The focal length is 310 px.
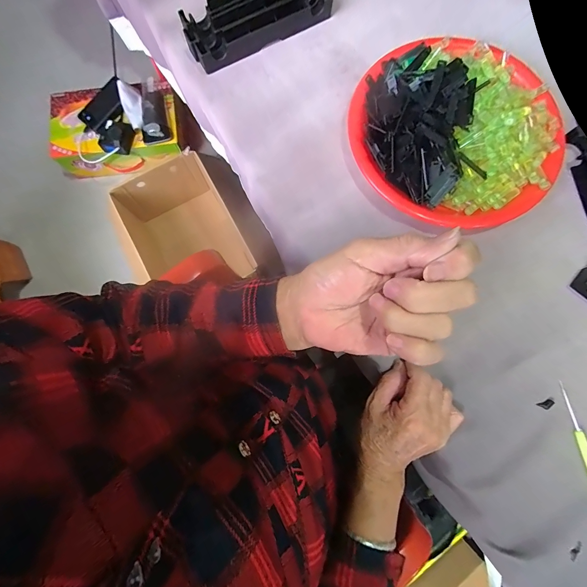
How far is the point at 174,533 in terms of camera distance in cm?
16.9

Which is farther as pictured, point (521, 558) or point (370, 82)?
point (370, 82)

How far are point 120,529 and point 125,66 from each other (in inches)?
54.60

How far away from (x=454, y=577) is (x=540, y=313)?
2.051 feet

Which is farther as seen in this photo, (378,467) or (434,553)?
(434,553)

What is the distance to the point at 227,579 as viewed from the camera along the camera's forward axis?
170mm

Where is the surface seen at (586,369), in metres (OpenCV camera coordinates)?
(0.330, 0.086, 0.349)

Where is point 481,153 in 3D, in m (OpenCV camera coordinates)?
(0.227, -0.169, 0.374)

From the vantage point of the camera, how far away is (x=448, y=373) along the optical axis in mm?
349

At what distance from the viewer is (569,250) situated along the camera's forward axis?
38.1 centimetres

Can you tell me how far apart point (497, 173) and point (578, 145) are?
0.13 m

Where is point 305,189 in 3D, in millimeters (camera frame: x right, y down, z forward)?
(15, -133, 395)

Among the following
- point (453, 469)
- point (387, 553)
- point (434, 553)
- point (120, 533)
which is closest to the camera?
point (120, 533)

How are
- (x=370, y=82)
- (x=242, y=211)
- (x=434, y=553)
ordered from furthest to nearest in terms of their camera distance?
1. (x=242, y=211)
2. (x=434, y=553)
3. (x=370, y=82)

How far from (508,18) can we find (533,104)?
0.24 metres

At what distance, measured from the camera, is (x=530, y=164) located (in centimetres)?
37.0

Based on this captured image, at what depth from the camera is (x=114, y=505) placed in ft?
0.51

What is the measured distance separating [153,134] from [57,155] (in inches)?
10.81

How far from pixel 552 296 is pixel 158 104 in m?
1.09

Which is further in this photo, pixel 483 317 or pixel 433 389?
pixel 483 317

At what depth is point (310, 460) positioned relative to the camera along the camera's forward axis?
0.976ft

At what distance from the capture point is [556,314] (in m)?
0.36

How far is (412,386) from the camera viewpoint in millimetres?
308
